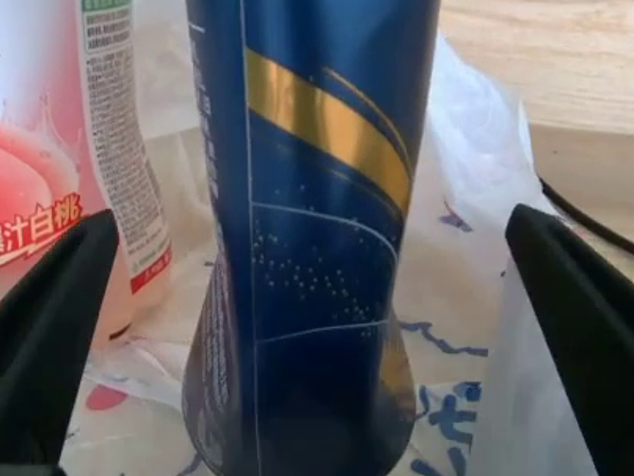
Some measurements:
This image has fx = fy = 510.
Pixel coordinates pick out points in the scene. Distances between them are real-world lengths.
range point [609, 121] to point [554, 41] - 7.3 centimeters.
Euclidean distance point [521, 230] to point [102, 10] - 12.2 centimeters.
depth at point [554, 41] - 37.0 centimeters.
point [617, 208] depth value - 30.0 centimeters.
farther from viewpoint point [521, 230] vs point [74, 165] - Point [74, 165].
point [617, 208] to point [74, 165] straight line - 28.5 centimeters.
